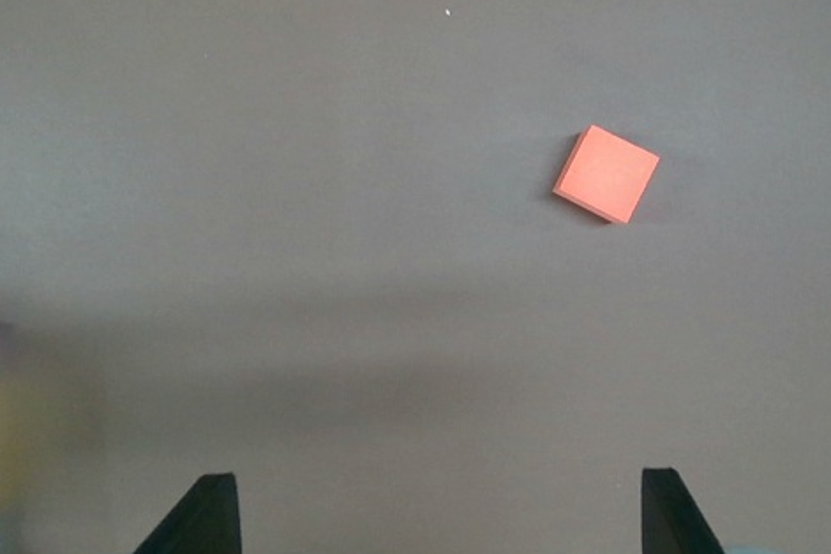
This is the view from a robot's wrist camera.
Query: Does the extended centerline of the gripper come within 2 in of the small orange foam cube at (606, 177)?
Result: No.
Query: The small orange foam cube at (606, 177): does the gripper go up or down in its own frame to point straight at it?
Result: In the tool frame, pointing straight at the small orange foam cube at (606, 177) requires the gripper to move up.
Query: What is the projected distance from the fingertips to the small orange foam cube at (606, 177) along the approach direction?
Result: The small orange foam cube at (606, 177) lies ahead of the gripper tips, along the gripper axis, by 397 mm.
